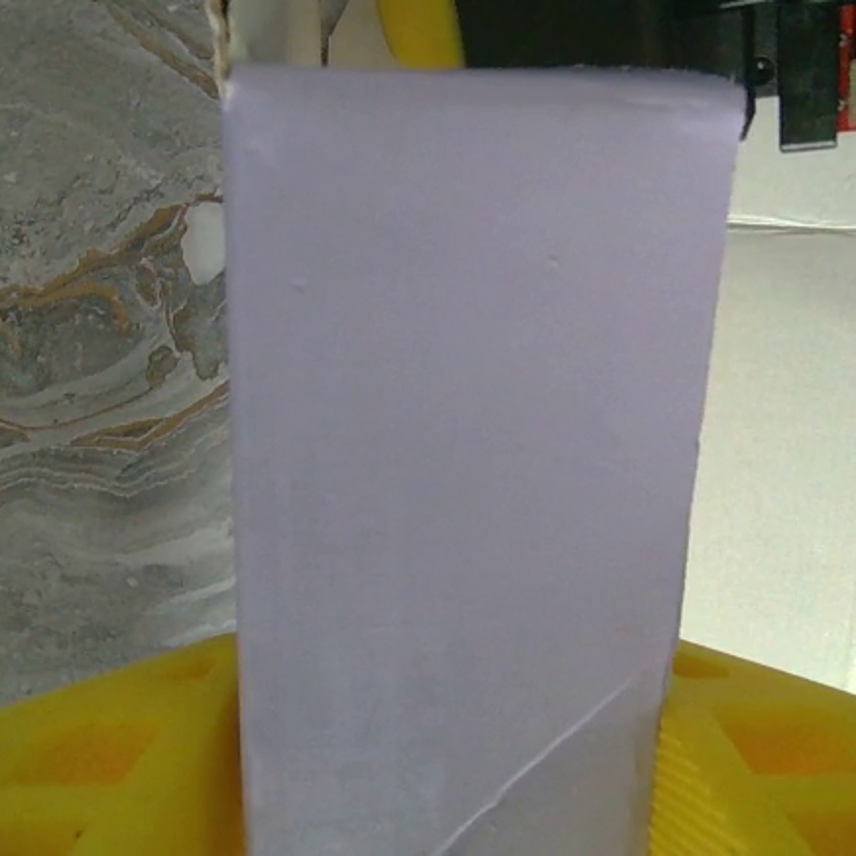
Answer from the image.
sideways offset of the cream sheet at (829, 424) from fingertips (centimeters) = right 12.8
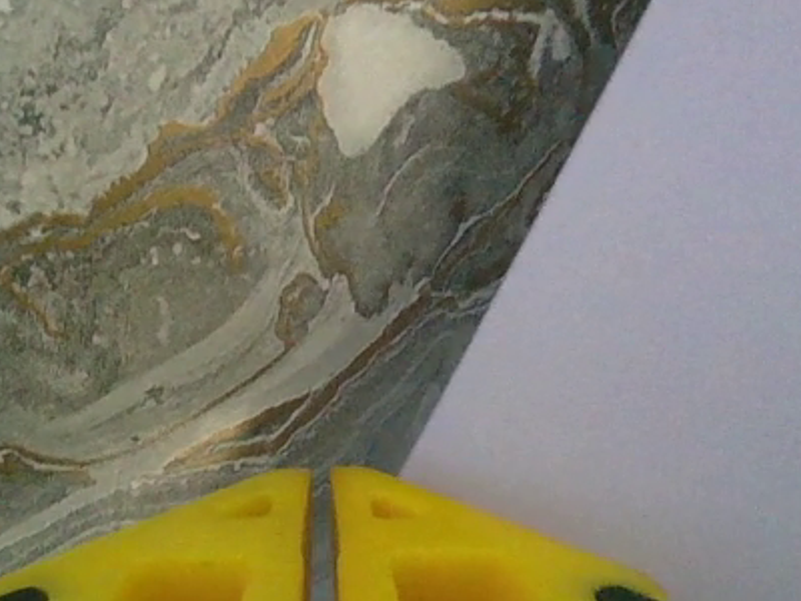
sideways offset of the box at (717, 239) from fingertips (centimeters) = right 4.7
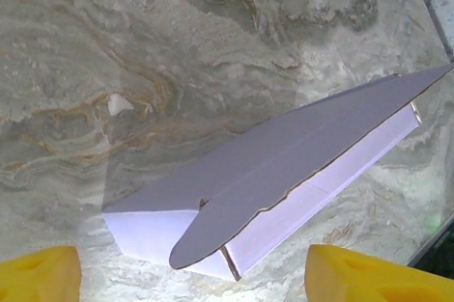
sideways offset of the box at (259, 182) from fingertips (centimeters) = right 3.1
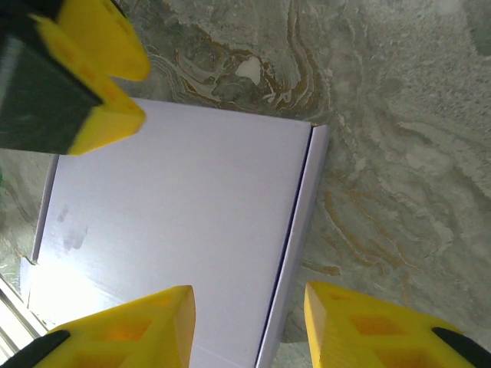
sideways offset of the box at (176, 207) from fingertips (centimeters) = left 4.5
